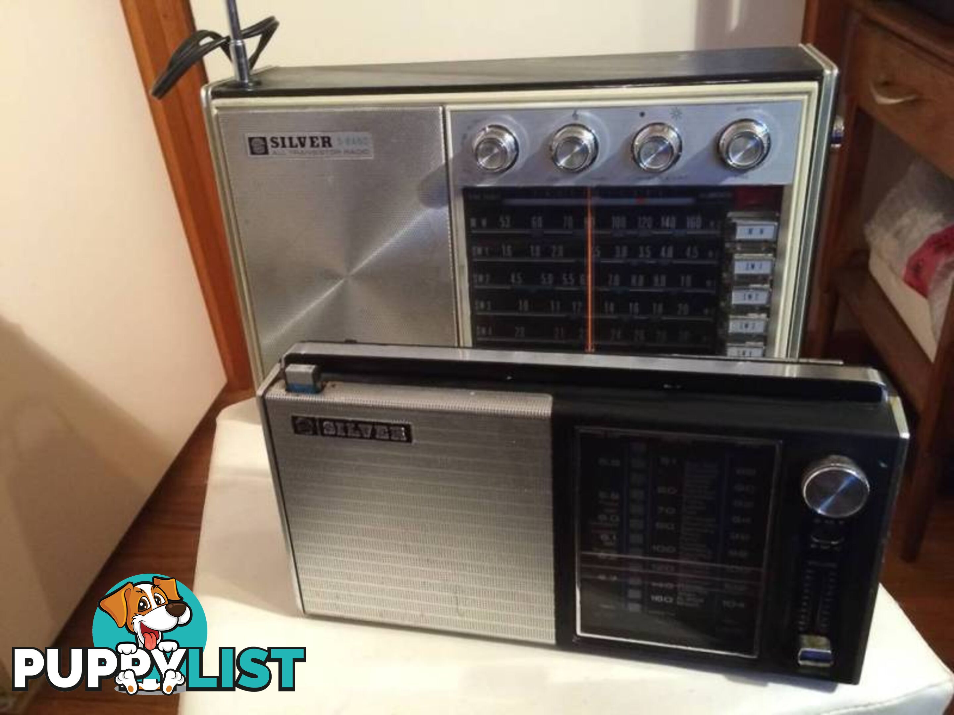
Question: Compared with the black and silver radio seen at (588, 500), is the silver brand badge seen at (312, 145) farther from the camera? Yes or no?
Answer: Yes.

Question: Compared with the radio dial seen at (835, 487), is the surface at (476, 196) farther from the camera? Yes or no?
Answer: Yes.

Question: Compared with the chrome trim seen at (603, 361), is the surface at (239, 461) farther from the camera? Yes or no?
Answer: Yes.

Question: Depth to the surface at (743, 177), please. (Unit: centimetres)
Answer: Roughly 65.6 centimetres from the viewpoint.

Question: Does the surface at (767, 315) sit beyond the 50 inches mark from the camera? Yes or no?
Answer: No.

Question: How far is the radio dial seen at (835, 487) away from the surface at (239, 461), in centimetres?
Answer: Around 35.1 centimetres, point to point.

